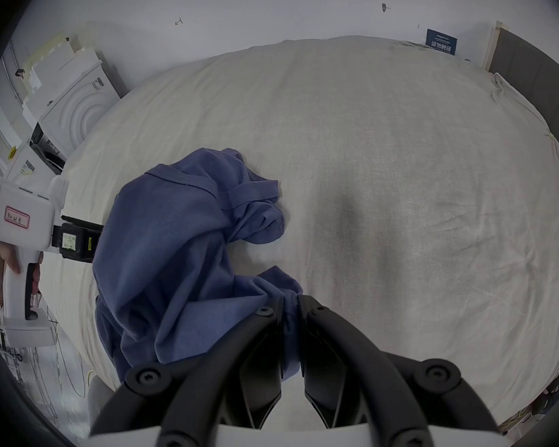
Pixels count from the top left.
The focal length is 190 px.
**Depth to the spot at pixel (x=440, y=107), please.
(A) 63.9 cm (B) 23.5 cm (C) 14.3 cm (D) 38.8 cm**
B

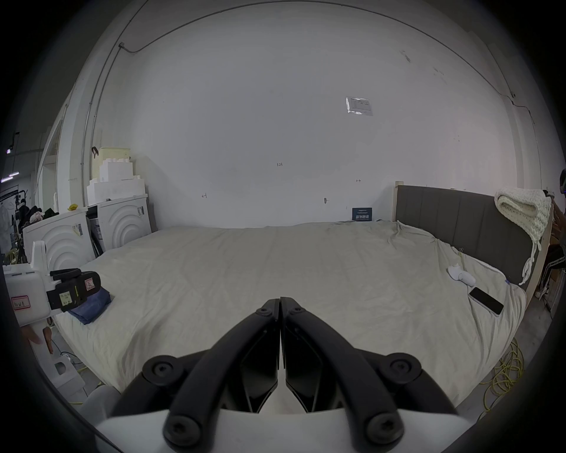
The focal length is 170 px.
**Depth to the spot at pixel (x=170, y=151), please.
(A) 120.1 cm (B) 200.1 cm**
A

